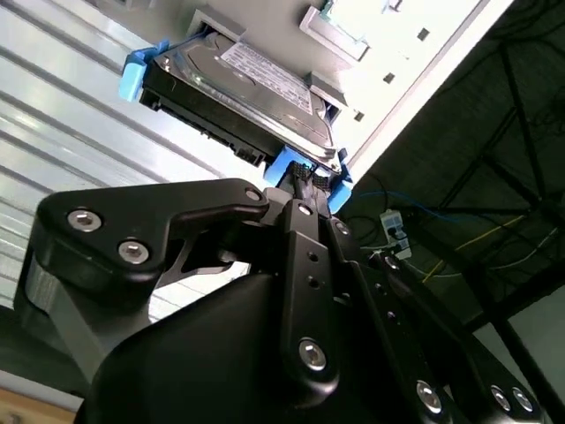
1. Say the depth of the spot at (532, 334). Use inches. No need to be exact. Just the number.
52
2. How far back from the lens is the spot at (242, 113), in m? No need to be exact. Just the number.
0.16
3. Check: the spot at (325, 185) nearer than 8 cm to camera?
No.
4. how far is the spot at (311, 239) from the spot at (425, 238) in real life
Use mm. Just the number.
1314
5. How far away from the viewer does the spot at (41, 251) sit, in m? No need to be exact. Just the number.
0.07
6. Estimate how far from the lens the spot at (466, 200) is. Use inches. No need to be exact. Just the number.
49
